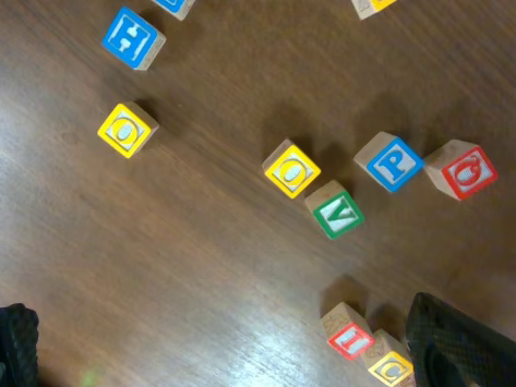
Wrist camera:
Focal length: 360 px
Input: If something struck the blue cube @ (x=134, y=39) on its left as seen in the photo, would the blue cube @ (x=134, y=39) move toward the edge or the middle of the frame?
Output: The middle.
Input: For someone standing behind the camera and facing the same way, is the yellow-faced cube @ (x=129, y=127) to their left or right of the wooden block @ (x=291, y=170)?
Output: Left.
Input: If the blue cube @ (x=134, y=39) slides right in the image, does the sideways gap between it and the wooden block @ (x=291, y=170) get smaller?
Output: Yes.
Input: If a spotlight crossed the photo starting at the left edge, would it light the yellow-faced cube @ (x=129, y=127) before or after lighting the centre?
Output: Before.
